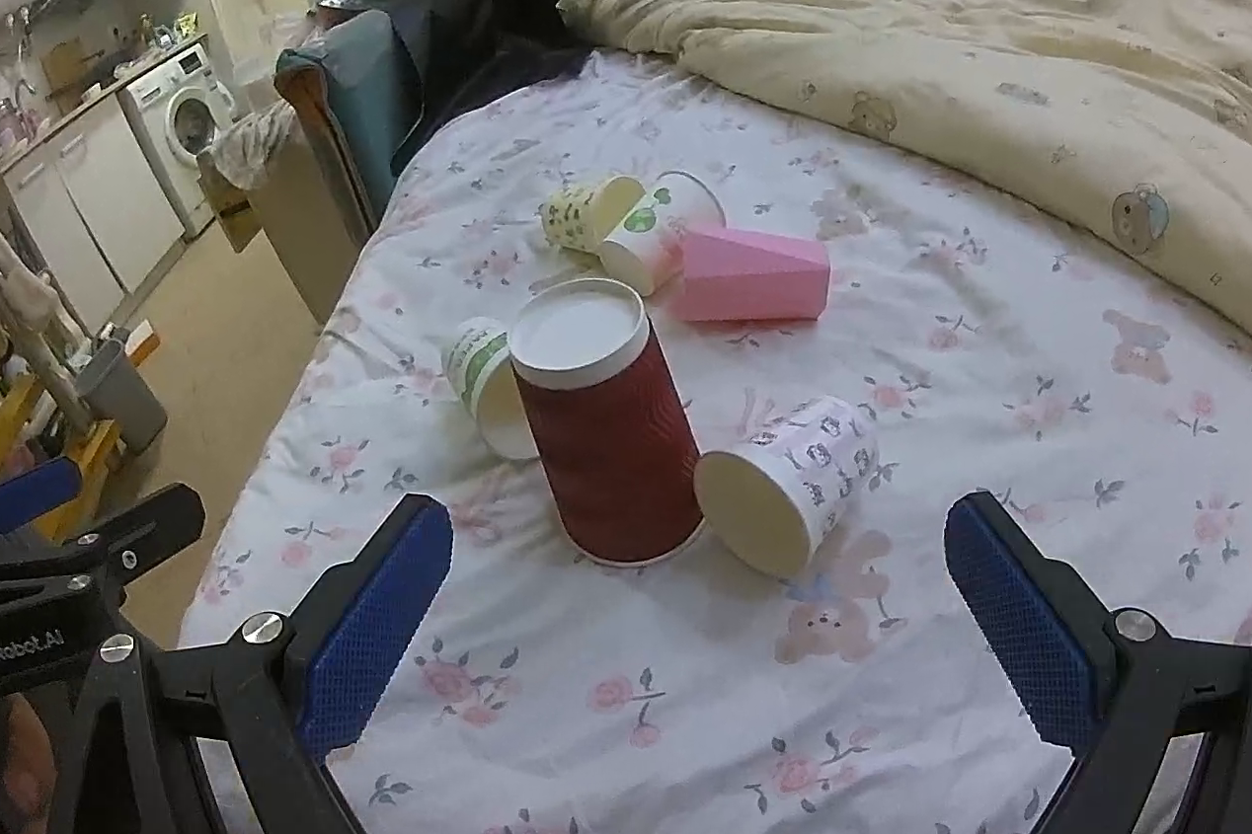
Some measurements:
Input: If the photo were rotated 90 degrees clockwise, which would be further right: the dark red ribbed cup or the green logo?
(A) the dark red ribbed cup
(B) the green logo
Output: (B) the green logo
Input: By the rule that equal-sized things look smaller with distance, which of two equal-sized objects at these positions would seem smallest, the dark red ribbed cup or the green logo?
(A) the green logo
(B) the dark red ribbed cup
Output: (A) the green logo
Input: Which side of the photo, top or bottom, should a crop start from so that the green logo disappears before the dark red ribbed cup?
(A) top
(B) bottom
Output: (A) top
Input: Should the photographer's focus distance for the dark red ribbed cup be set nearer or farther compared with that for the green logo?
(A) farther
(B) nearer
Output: (B) nearer
